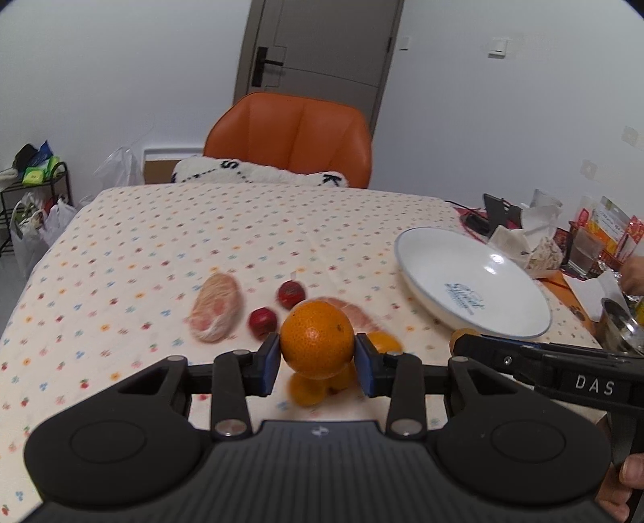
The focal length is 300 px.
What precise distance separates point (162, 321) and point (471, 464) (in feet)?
0.768

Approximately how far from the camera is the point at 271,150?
81.7 centimetres

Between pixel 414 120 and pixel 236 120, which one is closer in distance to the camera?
pixel 236 120

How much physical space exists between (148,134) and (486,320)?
1.726m

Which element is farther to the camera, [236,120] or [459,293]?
[236,120]

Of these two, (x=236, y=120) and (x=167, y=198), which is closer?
(x=167, y=198)

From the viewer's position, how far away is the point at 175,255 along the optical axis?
29.2 centimetres

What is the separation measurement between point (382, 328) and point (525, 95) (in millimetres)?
1112

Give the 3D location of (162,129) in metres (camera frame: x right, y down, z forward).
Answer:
(-0.862, -0.765, 1.350)

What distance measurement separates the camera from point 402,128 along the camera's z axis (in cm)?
149.0

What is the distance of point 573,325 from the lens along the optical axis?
318 mm

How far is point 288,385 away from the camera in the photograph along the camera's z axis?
0.641ft

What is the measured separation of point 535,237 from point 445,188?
3.147ft

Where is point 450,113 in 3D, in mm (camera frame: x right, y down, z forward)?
(603, -720, 1154)

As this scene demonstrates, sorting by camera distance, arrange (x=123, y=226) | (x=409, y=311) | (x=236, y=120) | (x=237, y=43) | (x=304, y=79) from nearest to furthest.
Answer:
(x=409, y=311) → (x=123, y=226) → (x=236, y=120) → (x=237, y=43) → (x=304, y=79)

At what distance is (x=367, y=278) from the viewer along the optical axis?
0.325 m

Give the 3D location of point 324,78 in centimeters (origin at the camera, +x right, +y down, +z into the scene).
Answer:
(2.5, -109.4, 146.7)

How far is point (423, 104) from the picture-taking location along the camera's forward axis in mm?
1310

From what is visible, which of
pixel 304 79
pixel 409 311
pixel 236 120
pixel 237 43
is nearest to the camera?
pixel 409 311

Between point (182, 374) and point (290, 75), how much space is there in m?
1.731

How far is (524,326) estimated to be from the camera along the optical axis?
0.903 ft

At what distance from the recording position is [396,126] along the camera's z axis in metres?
1.543

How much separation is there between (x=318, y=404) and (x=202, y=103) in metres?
1.655
